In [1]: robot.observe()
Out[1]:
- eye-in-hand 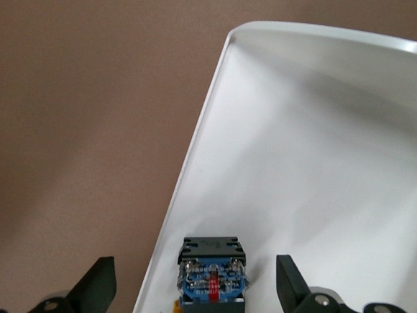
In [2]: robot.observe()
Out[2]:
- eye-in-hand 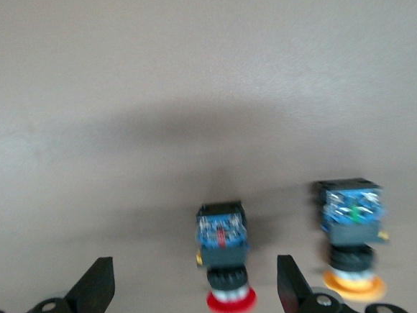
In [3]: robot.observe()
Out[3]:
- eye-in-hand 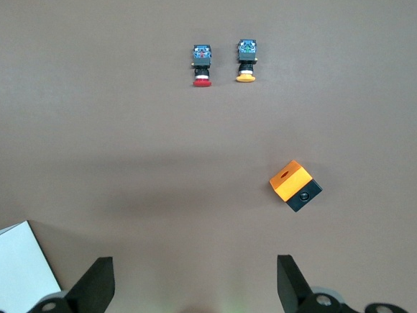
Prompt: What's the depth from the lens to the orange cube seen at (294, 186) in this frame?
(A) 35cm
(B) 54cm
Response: B

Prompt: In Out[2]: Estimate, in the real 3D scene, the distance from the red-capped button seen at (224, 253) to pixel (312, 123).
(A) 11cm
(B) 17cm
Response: A

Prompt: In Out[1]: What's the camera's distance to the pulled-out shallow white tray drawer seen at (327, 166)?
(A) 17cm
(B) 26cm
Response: A

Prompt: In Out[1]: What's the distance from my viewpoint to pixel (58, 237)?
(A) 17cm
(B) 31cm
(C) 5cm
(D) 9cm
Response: B

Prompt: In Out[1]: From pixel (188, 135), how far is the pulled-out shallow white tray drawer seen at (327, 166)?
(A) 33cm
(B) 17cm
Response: B

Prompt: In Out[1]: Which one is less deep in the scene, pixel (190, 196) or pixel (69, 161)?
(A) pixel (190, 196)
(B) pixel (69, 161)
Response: A

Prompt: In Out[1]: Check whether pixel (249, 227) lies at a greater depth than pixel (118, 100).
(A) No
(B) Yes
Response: A

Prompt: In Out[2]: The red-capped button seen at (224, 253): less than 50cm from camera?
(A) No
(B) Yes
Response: B

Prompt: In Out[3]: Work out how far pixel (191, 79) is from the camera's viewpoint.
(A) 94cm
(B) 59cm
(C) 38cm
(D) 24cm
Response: B

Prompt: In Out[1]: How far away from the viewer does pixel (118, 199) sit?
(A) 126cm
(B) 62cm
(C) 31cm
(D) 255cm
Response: C

